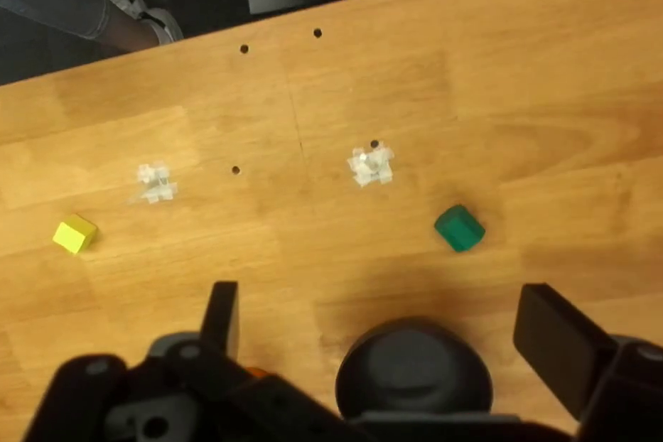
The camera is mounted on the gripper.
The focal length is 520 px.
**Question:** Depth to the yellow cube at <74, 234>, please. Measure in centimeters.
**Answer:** Looks like 62.8 cm.

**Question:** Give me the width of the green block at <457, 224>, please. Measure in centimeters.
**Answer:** Looks like 4.6 cm.

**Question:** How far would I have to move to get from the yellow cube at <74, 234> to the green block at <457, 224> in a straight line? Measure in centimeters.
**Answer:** roughly 44.0 cm

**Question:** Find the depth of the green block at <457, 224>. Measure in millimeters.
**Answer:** Estimated at 542 mm.

